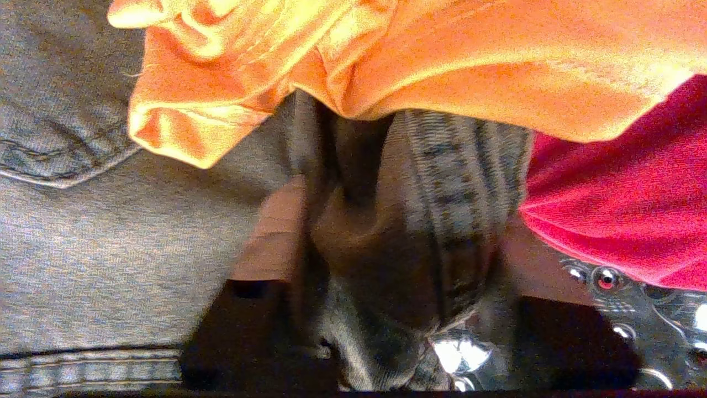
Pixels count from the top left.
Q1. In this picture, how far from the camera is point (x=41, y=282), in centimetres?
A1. roughly 14.3 centimetres

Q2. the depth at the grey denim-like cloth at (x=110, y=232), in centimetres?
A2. roughly 14.2 centimetres

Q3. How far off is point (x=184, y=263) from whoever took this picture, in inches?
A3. roughly 5.7 inches

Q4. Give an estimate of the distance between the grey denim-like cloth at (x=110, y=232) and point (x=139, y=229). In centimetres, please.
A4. roughly 1.2 centimetres

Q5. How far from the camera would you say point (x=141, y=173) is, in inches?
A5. roughly 5.5 inches

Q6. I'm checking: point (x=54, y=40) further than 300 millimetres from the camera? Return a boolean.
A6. false

